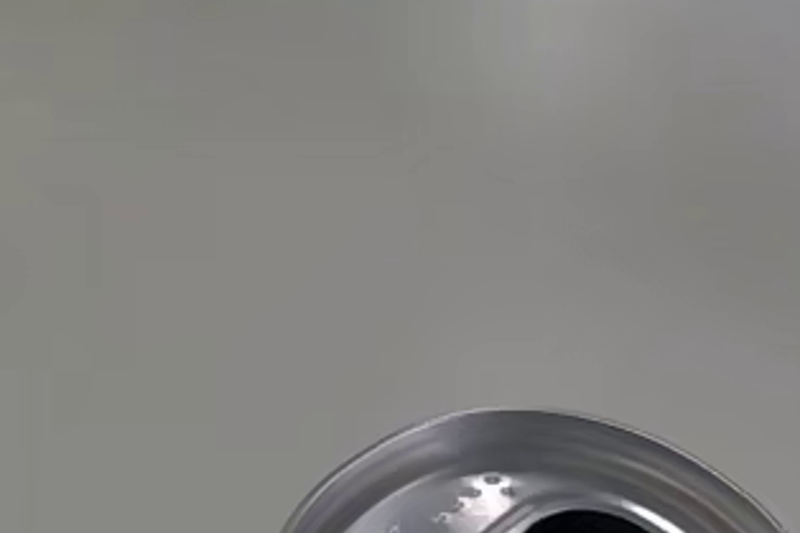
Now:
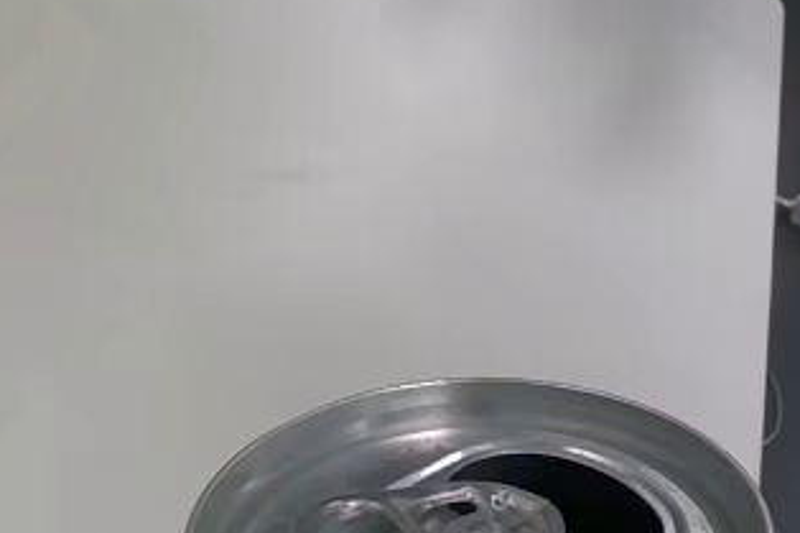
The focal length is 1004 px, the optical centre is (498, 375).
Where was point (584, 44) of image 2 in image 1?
out of view
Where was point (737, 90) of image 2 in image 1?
out of view
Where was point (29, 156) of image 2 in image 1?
out of view
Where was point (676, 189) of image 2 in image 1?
out of view
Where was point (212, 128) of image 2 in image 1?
out of view
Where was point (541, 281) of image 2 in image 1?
out of view
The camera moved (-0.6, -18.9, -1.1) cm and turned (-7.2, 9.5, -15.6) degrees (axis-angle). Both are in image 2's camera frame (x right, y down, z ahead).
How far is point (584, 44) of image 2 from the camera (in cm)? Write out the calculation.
Match in image 1: out of view, so can't triangulate
Depth ≈ 59.2 cm
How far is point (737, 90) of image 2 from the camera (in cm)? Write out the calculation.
Match in image 1: out of view, so can't triangulate
Depth ≈ 64.4 cm
